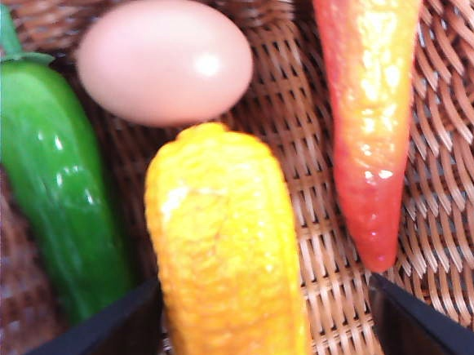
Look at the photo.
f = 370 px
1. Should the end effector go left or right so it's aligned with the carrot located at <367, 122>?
Right.
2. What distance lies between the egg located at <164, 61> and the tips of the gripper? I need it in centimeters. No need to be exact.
8 centimeters.
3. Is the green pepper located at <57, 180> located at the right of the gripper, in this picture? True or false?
False.
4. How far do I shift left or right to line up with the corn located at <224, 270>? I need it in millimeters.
Left by 13 millimeters.
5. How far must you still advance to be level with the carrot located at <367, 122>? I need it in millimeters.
24 millimeters.
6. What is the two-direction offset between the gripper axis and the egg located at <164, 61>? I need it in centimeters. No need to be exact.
Left by 4 centimeters, then up by 7 centimeters.
